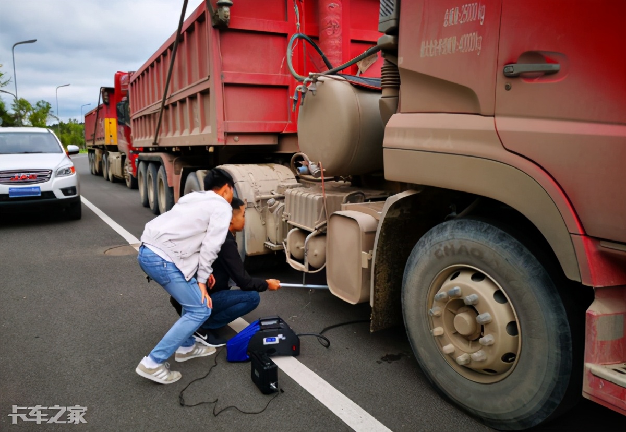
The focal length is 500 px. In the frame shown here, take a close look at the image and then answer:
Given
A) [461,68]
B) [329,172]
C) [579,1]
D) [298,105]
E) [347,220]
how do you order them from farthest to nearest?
[298,105] → [329,172] → [347,220] → [461,68] → [579,1]

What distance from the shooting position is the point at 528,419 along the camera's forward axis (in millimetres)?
2311

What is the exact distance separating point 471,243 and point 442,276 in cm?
30

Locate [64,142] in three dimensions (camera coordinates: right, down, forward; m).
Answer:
(-26.19, -7.72, 52.91)

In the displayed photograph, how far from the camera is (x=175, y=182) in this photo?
819 centimetres

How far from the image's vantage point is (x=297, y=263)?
4391 millimetres

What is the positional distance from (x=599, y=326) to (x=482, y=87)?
1170 millimetres

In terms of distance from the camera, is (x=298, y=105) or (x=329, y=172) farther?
(x=298, y=105)

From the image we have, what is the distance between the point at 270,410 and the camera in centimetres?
283

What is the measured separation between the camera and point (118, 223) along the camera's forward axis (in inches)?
353

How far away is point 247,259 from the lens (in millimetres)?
5391

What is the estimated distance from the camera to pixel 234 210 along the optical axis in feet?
12.2

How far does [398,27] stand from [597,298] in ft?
6.00

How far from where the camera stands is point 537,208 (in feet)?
7.04

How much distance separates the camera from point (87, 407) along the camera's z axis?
2881 mm

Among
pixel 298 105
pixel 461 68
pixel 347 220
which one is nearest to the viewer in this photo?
pixel 461 68

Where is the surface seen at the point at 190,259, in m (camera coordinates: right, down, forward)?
(-0.77, 0.27, 3.16)

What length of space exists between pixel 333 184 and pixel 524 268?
2506 millimetres

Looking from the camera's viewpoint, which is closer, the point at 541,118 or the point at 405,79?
the point at 541,118

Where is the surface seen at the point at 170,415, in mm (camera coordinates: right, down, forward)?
(-793, 1109, 2791)

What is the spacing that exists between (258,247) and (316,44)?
90.8 inches

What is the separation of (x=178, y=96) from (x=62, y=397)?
5070 mm

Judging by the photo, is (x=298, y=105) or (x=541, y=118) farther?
(x=298, y=105)
